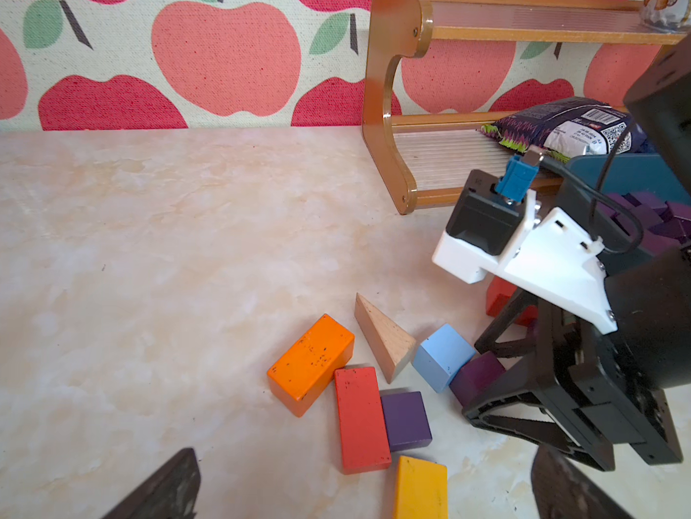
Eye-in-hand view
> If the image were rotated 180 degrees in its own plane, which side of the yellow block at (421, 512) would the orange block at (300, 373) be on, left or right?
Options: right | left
right
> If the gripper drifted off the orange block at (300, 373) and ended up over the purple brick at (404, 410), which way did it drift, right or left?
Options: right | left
right
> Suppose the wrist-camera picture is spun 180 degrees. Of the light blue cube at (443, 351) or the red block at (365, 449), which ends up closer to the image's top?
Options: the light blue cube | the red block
the red block
